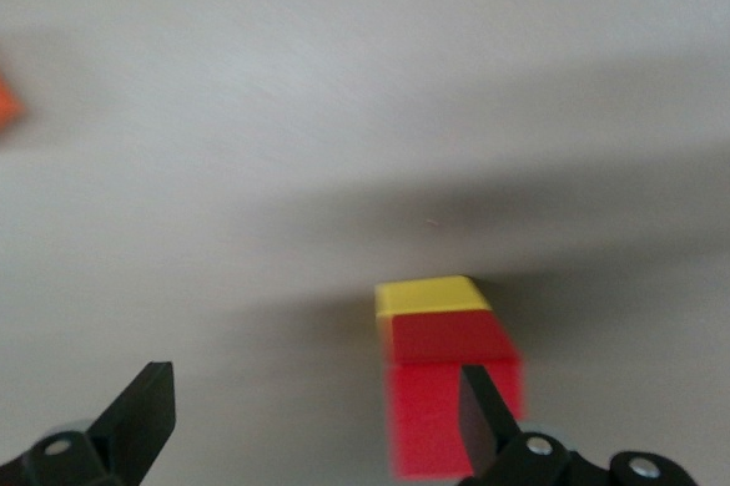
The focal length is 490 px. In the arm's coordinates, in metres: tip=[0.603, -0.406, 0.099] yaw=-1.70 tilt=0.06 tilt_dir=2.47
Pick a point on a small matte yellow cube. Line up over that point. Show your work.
Small matte yellow cube: pixel (431, 297)
Going straight down, the gripper lands at: (336, 274)
Gap right in the picture ≈ 0.050 m
Gap up in the picture ≈ -0.006 m
Picture right, in the arm's axes = (cos(yaw), sin(yaw)) = (cos(-1.70), sin(-1.70)) = (-0.129, -0.992)
Picture up, in the arm's axes = (-sin(yaw), cos(yaw)) = (0.992, -0.129)
Move = gap right × picture right + gap up × picture up = 0.050 × (-0.129, -0.992) + (-0.006) × (0.992, -0.129) = (-0.012, -0.049) m
New position = tip + move = (0.603, -0.406) + (-0.012, -0.049) = (0.591, -0.455) m
Distance to move = √((-0.012)² + (-0.049)²) = 0.050 m
Lined up already (within 0.02 m)? 0.050 ≥ 0.02, so no
